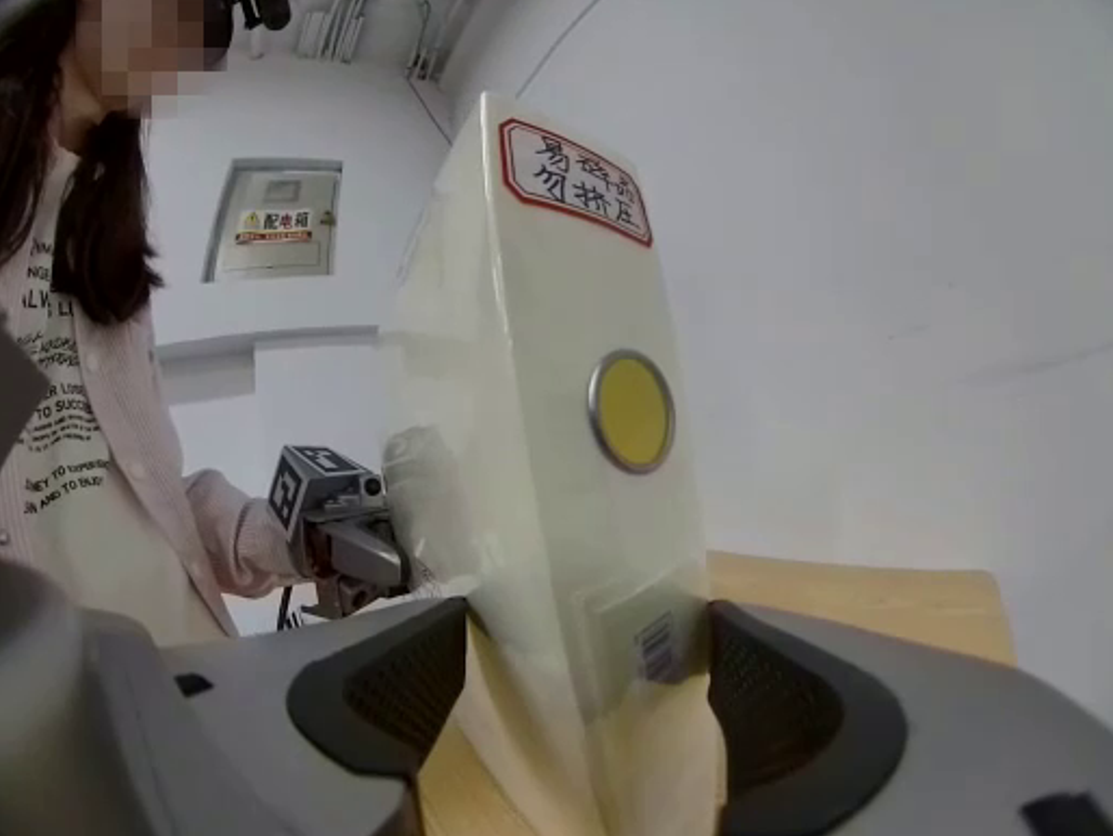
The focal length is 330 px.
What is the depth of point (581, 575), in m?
0.079
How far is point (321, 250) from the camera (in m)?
0.774
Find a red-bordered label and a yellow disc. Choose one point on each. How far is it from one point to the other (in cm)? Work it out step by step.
Red-bordered label: pixel (574, 178), depth: about 8.6 cm
Yellow disc: pixel (635, 410), depth: about 9.2 cm
Gap in the image plane: about 7.4 cm
Depth gap = 9.2 - 8.6 = 0.6 cm
Distance = sqrt(gap in the image plane^2 + depth gap^2) = sqrt(7.4^2 + 0.6^2) = 7.4 cm
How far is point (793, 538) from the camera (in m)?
0.459
